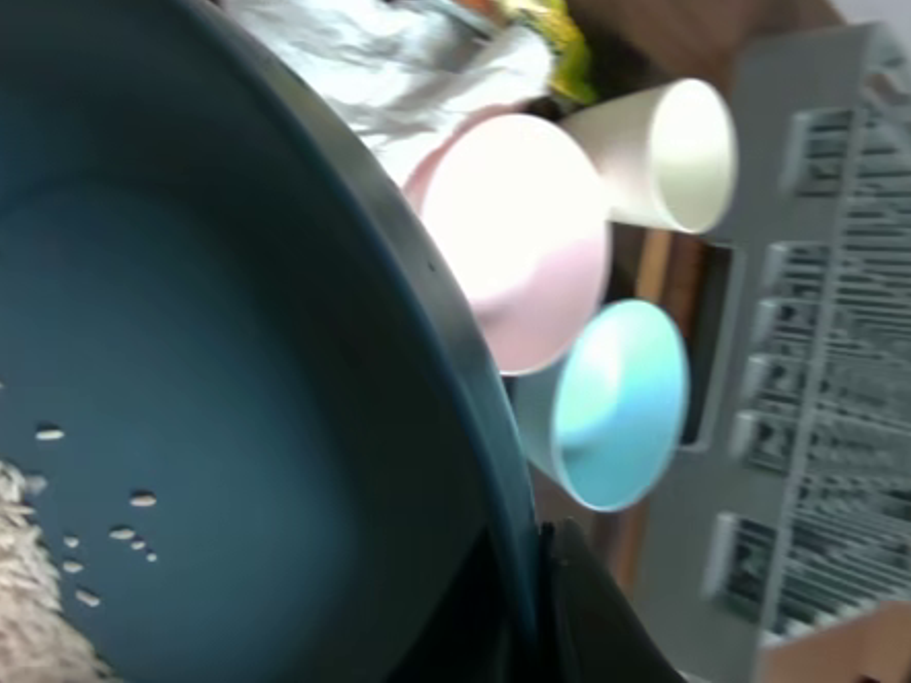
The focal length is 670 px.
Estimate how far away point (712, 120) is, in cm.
35.0
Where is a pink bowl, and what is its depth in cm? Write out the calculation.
Location: (506, 196)
Edges: (472, 127), (580, 331)
Size in the image = √((580 − 472)² + (331 − 127)²) = 231 px
Real size ≈ 11.6 cm
Distance from the camera = focal length × real size ÷ size in the image = 670 × 11.6 ÷ 231 = 33.6 cm
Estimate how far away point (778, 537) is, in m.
0.426
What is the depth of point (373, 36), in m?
0.286
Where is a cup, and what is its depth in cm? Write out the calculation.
Location: (622, 134)
Edges: (637, 92), (681, 232)
Size in the image = √((681 − 637)² + (232 − 92)²) = 147 px
Real size ≈ 7.3 cm
Distance from the camera = focal length × real size ÷ size in the image = 670 × 7.3 ÷ 147 = 33.3 cm
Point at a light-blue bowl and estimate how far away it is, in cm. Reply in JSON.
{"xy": [603, 404], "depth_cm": 43.4}
